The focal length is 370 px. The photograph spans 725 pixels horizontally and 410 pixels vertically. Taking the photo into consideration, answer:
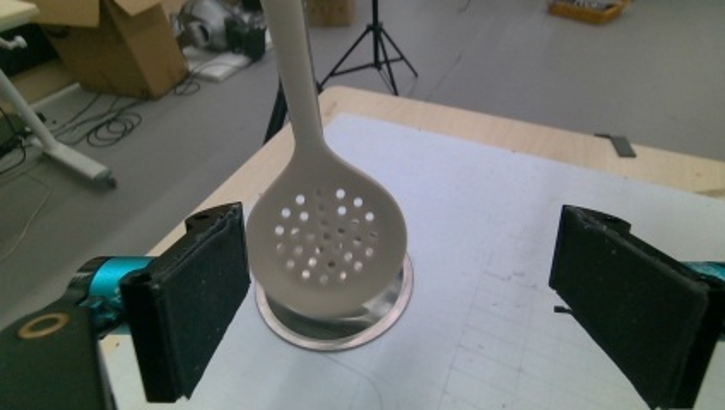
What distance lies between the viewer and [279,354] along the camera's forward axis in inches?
11.85

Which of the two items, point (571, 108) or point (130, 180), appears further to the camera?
point (571, 108)

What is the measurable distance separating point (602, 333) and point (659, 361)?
1.5 centimetres

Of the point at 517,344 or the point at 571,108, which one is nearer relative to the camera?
the point at 517,344

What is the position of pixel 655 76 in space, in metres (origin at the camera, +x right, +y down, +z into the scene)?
(1.510, -0.654, 1.880)

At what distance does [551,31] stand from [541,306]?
255.5 cm

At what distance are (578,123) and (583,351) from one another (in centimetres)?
160.9

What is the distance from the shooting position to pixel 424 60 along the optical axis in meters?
2.107

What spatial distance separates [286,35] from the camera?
0.599ft

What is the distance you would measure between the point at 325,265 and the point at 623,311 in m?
0.198

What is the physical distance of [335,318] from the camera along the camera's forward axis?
0.317m

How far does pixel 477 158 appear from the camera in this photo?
46.7 cm

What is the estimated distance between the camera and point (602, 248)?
0.079 m

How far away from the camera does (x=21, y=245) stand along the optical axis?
1.228 meters

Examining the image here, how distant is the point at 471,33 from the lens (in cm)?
236.7

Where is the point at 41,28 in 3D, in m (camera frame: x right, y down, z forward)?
(-1.502, -0.827, 1.732)

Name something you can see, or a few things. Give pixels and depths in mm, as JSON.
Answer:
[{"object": "perforated bowl", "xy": [327, 241], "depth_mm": 249}]

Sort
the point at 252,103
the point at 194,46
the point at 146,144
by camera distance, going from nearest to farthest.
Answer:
the point at 146,144
the point at 252,103
the point at 194,46
